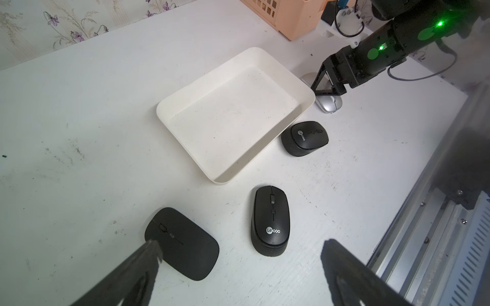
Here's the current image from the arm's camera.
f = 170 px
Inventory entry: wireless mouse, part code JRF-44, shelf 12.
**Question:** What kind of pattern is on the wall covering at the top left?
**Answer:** A floral pattern

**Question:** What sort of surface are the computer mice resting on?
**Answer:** They are resting on a smooth white tabletop.

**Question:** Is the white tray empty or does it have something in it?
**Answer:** Empty

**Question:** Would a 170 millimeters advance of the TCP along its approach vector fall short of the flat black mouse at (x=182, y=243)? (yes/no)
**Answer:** No.

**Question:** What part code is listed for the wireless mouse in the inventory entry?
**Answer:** JRF-44

